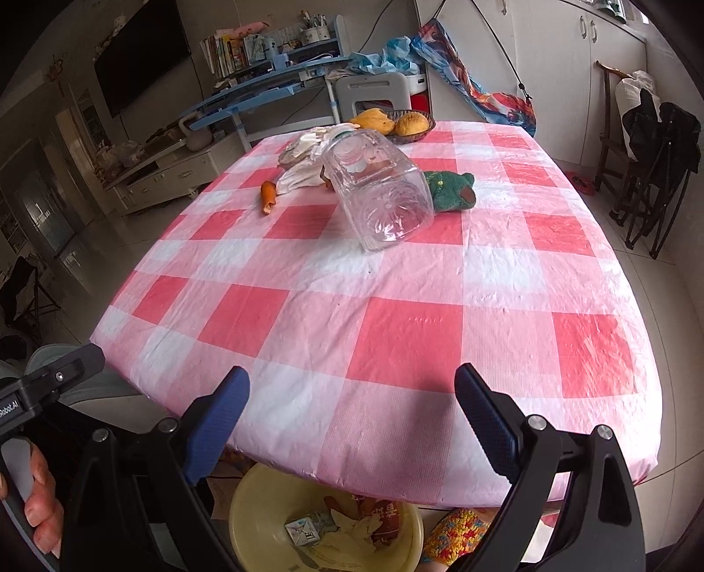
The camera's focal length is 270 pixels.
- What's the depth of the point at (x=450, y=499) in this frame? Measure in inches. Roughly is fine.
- Roughly 3in.
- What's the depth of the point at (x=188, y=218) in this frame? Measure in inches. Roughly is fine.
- Maybe 12in.
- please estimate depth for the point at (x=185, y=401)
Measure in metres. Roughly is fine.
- Approximately 0.13m.
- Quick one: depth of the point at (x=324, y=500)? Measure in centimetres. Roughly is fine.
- That's 37cm.
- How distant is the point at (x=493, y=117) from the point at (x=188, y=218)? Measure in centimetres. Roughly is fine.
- They're about 116cm apart.
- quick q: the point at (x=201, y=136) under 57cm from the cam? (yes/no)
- no
